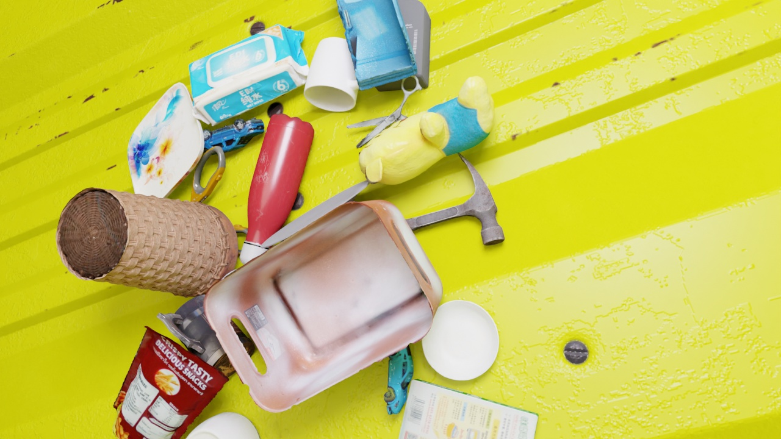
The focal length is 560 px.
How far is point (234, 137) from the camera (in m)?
0.91
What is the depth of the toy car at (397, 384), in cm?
75.7
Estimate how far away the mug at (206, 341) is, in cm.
82.8
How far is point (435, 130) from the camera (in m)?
0.73
